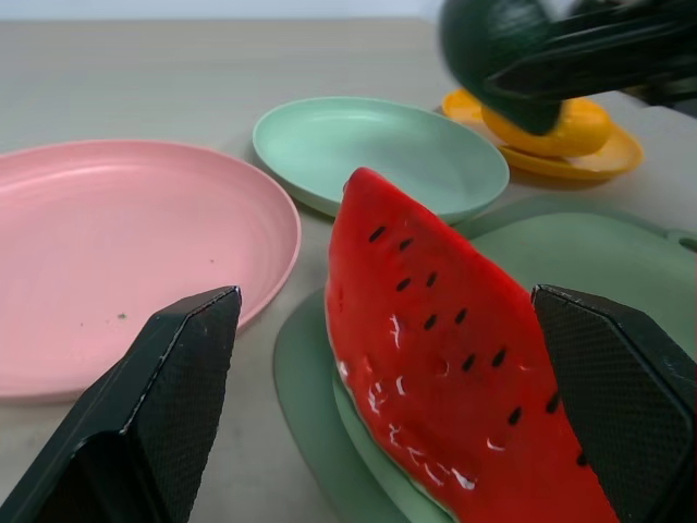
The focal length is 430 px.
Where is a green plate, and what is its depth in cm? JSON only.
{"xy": [316, 141], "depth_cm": 35.0}
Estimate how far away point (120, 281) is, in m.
0.211
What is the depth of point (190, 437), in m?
0.071
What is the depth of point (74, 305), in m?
0.196
